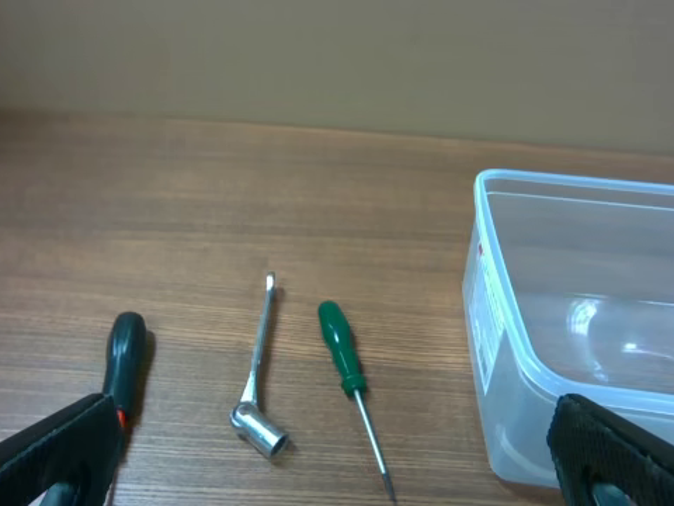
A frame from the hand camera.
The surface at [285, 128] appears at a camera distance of 23.4 in.
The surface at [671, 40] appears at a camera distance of 20.0 in.
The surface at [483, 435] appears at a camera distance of 10.3 in.
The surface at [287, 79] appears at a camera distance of 22.4 in.
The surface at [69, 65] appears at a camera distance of 22.7 in.
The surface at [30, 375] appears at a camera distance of 11.1 in.
